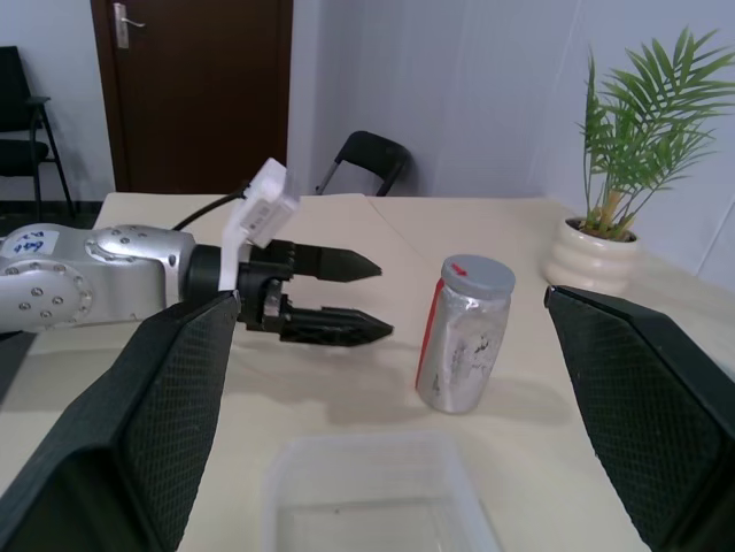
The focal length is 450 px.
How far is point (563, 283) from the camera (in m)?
0.55
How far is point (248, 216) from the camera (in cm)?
26.2
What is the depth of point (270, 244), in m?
0.31
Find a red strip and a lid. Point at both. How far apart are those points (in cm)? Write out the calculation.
Red strip: pixel (440, 284), depth ≈ 31.1 cm
Lid: pixel (478, 276), depth ≈ 30.0 cm
Difference across the image ≈ 2.4 cm
Depth difference = 31.1 − 30.0 = 1.1 cm
Straight-line distance = √(difference across the image² + depth difference²) = √(2.4² + 1.1²) = 2.6 cm
